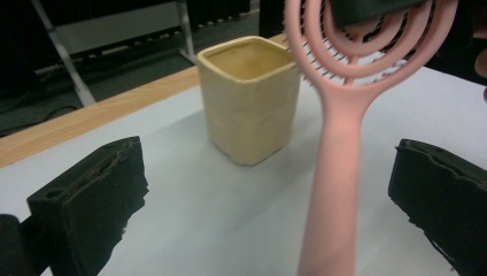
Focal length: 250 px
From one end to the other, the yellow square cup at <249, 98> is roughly 135 mm.
